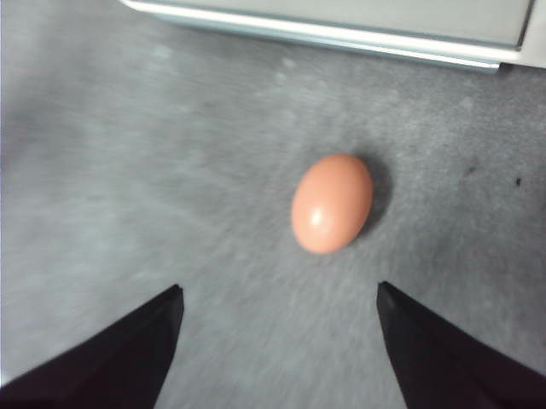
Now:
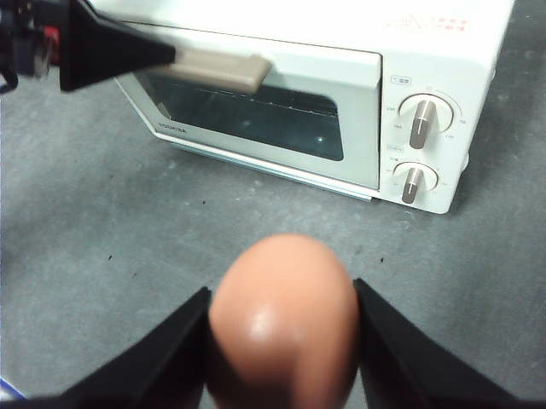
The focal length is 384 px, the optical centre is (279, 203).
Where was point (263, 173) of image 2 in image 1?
[295, 45]
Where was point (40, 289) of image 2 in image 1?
[18, 244]
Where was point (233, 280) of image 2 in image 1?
moved
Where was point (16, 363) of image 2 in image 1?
[5, 341]
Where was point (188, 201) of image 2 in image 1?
[187, 105]
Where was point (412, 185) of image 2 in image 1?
out of view
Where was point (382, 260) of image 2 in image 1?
[519, 182]
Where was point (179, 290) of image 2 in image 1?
[186, 244]
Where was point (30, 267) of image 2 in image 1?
[5, 216]
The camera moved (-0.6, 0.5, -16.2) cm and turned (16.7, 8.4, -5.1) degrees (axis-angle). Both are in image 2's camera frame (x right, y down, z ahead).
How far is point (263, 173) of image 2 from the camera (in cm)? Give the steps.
Same point in image 1: (295, 45)
Lens distortion: small
With the camera's turn undone = (295, 45) rotated by (-16.7, -8.4, 5.1) degrees = (247, 164)
Parallax in x = 247 - 263 = -16 px
Pixels from centre = 247 - 279 = -32 px
Depth = (focal length * move right - pixels from centre * move ahead) / parallax = (384 * (-0.6) - (-32) * (-16.2)) / (-16) = (-230.4 - 518.4) / (-16) = -748.8 / (-16) = 46.8 cm
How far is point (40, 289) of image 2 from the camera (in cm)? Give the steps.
Same point in image 1: (18, 244)
Lens distortion: small
With the camera's turn undone = (18, 244) rotated by (-16.7, -8.4, 5.1) degrees = (-108, 346)
Parallax in x = -108 - 40 = -148 px
Pixels from centre = -108 - 279 = -387 px
Depth = (focal length * move right - pixels from centre * move ahead) / parallax = (384 * (-0.6) - (-387) * (-16.2)) / (-148) = (-230.4 - 6269.4) / (-148) = -6499.8 / (-148) = 43.9 cm
